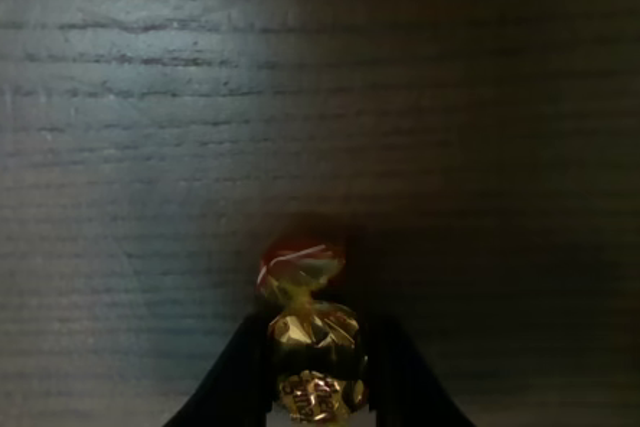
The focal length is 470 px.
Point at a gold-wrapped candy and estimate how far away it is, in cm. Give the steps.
Pixel: (313, 333)
Opposite edges: (268, 338), (358, 324)
Size in pixels = √((358 − 268)² + (338 − 324)²) = 91 px
True size ≈ 1.6 cm
Distance from the camera = focal length × true size ÷ size in pixels = 470 × 1.6 ÷ 91 = 8.3 cm
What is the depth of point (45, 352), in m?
0.101
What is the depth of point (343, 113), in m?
0.087
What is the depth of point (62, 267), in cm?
9.5
